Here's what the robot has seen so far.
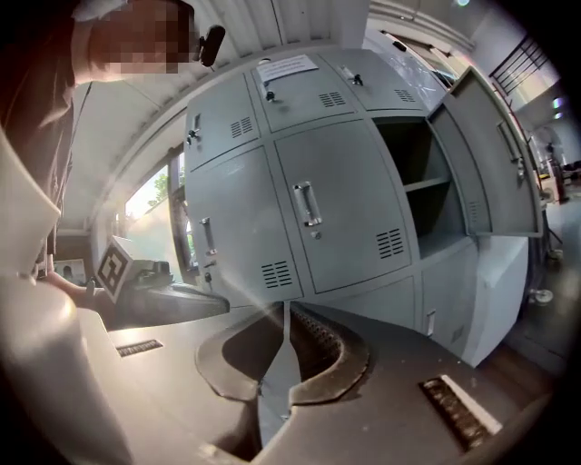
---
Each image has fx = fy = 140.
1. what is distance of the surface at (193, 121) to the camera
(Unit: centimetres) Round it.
38cm.
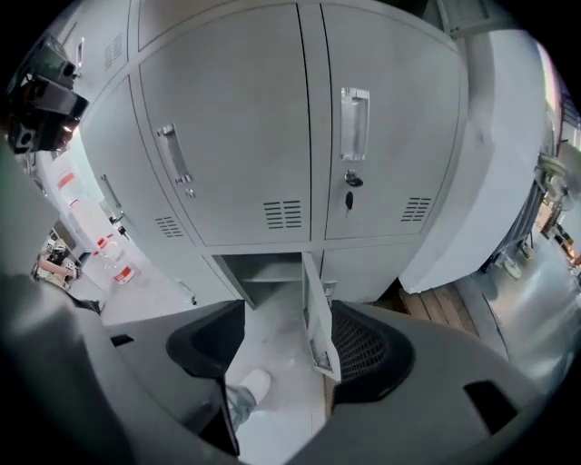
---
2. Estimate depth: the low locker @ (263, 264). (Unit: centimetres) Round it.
56cm.
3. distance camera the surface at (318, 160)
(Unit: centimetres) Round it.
19cm.
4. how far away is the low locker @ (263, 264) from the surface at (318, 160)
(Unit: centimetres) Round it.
46cm.
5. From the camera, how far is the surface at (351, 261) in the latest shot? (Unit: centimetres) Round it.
34cm.
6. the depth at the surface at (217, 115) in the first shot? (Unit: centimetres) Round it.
36cm.
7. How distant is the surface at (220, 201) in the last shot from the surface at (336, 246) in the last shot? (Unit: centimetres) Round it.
27cm.
